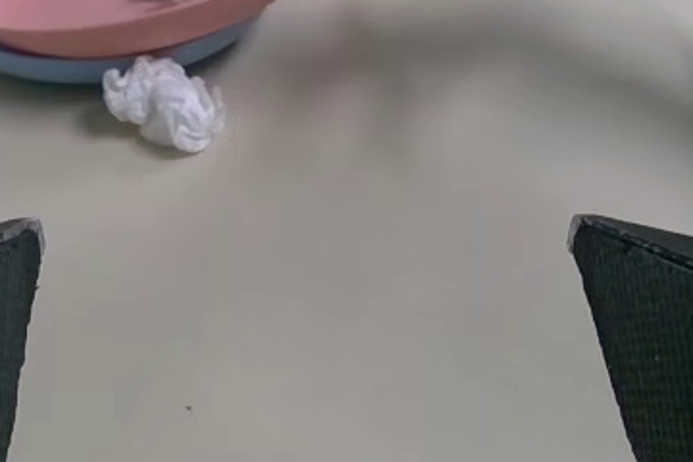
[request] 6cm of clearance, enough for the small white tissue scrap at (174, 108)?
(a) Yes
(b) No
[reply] a
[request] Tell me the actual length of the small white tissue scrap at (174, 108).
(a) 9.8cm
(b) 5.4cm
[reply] b
